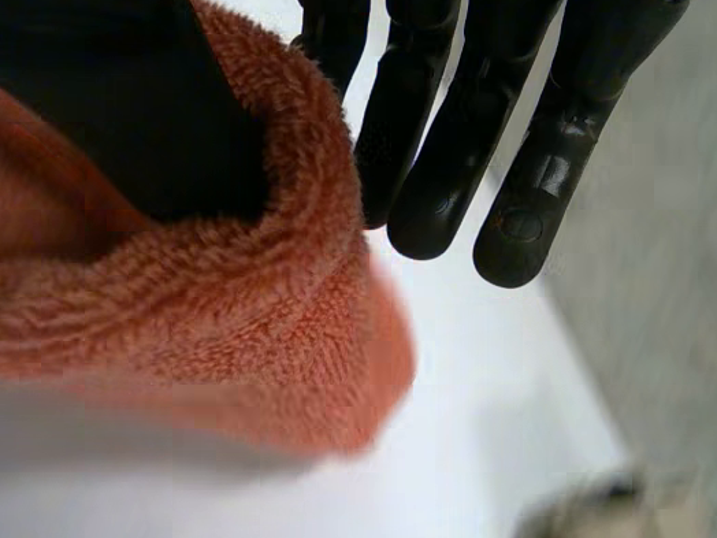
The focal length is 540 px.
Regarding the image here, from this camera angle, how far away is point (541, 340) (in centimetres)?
53.1

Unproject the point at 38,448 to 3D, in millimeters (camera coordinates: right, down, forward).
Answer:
(-89, 50, 147)

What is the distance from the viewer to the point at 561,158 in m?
0.116

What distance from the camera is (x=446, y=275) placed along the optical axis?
16.34 inches

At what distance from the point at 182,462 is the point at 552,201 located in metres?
0.143

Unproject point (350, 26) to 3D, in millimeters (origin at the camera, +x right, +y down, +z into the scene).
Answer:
(-2, -59, 132)

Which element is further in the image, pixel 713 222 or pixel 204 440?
pixel 713 222

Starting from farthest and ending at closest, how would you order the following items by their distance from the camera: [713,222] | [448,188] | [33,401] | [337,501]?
[713,222]
[337,501]
[33,401]
[448,188]

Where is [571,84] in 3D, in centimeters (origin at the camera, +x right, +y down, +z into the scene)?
(4.5, -3.9, 11.4)

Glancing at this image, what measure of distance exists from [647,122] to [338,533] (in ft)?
1.734

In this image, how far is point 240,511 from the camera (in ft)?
0.618

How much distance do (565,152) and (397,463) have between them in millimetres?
197

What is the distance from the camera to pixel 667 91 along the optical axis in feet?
1.805

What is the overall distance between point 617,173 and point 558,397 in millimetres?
253

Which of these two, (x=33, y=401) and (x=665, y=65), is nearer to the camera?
(x=33, y=401)

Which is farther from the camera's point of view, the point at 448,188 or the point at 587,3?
the point at 448,188

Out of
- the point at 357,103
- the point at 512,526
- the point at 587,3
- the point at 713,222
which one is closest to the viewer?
the point at 587,3

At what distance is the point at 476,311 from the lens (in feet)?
1.410

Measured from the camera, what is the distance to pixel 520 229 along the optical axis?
11.5cm

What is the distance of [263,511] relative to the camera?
0.196 m

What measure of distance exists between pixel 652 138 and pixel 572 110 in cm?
52.4

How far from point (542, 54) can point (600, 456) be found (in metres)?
0.428

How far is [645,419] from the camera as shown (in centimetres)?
59.4
